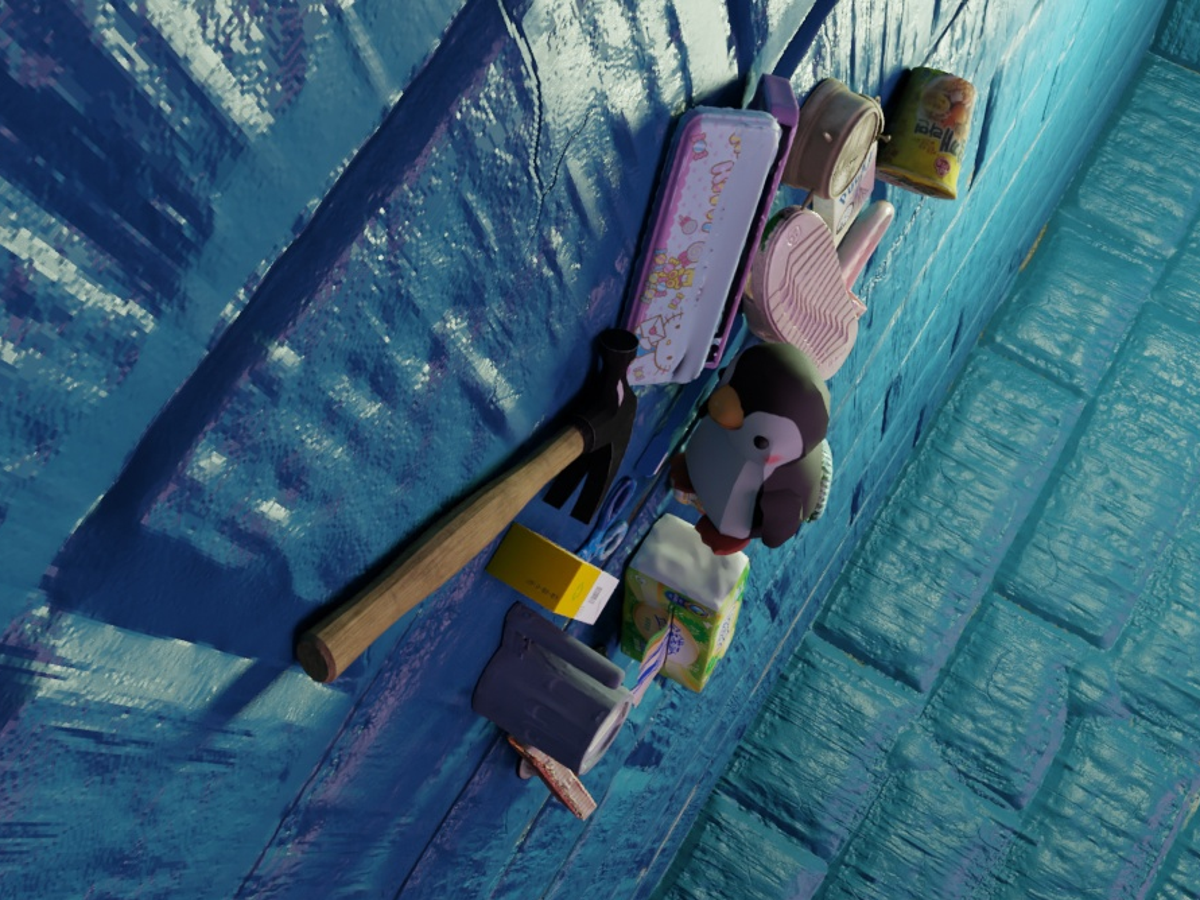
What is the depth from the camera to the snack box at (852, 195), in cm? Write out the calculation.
Edges: (867, 114), (838, 243)
True size across the view: about 12.2 cm
Apparent size = sqrt((867 - 838)^2 + (243 - 114)^2) = 132 px
Focal length: about 1240 px
Distance from the camera = focal length * true size / apparent size = 1240 * 12.2 / 132 = 114.6 cm
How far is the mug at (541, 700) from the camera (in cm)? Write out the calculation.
Edges: (492, 654), (615, 736)
True size across the view: about 11.8 cm
Apparent size = sqrt((615 - 492)^2 + (736 - 654)^2) = 148 px
Distance from the camera = focal length * true size / apparent size = 1240 * 11.8 / 148 = 98.9 cm
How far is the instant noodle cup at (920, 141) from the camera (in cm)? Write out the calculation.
Edges: (939, 70), (914, 192)
True size across the view: about 12.4 cm
Apparent size = sqrt((939 - 914)^2 + (192 - 70)^2) = 125 px
Distance from the camera = focal length * true size / apparent size = 1240 * 12.4 / 125 = 123.0 cm
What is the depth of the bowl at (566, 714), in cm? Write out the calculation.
Edges: (516, 645), (628, 709)
True size across the view: about 13.2 cm
Apparent size = sqrt((628 - 516)^2 + (709 - 645)^2) = 129 px
Distance from the camera = focal length * true size / apparent size = 1240 * 13.2 / 129 = 126.9 cm
